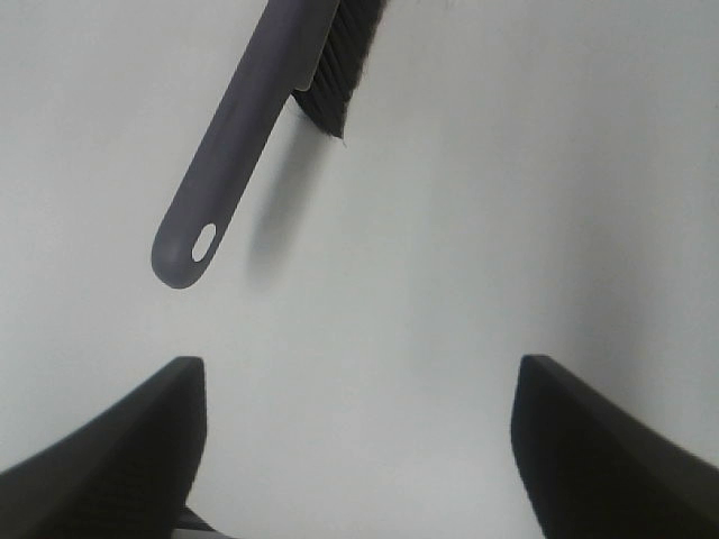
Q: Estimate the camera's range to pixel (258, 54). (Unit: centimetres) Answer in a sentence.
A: From where the picture was taken, pixel (258, 54) is about 30.5 centimetres away.
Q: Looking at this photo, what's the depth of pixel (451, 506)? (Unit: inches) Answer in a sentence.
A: Pixel (451, 506) lies at roughly 15.5 inches from the camera.
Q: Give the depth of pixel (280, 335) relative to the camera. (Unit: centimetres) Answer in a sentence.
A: Pixel (280, 335) lies at roughly 40.3 centimetres from the camera.
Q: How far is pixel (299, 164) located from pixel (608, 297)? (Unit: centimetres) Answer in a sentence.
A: A straight line from pixel (299, 164) to pixel (608, 297) would be 24.7 centimetres long.
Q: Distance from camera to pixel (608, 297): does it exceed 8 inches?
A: Yes.
